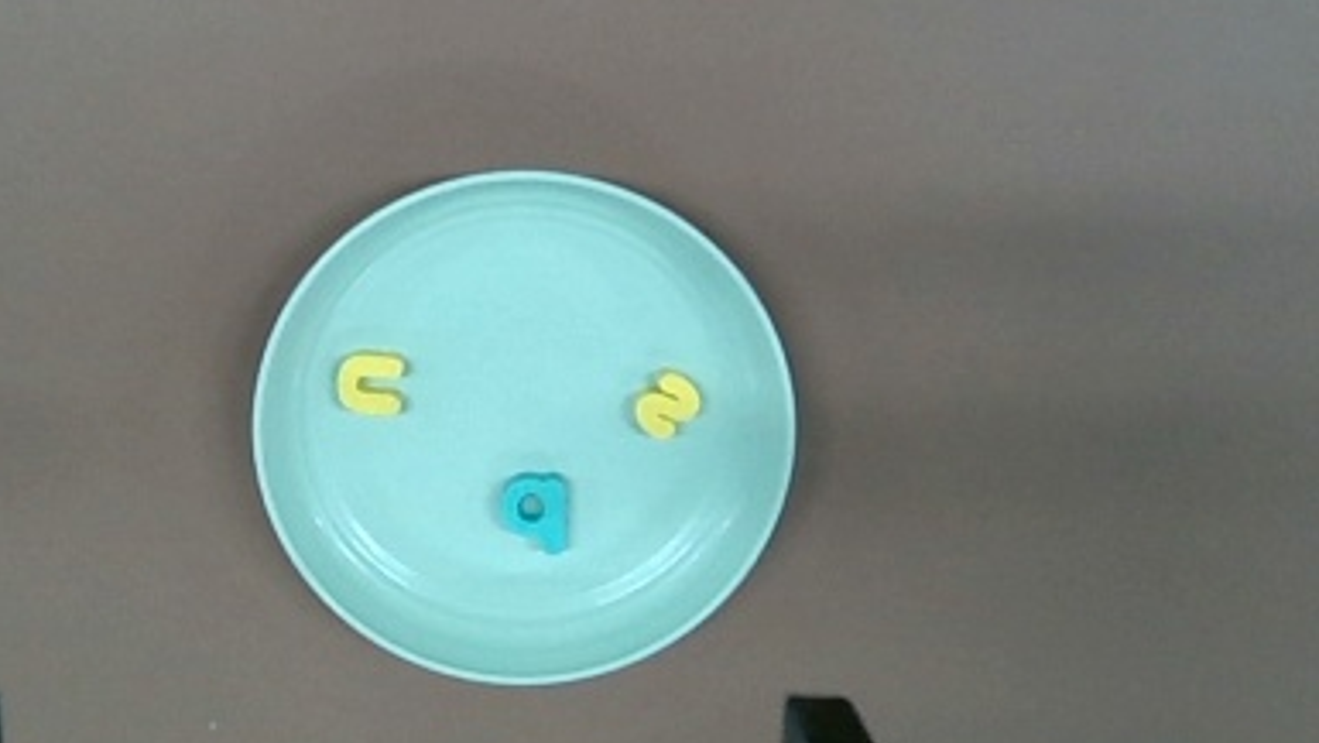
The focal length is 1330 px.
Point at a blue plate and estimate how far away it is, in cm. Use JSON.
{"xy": [525, 398], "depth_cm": 50.5}
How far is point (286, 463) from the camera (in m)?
0.497
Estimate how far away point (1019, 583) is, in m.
0.520
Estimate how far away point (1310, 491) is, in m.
0.509
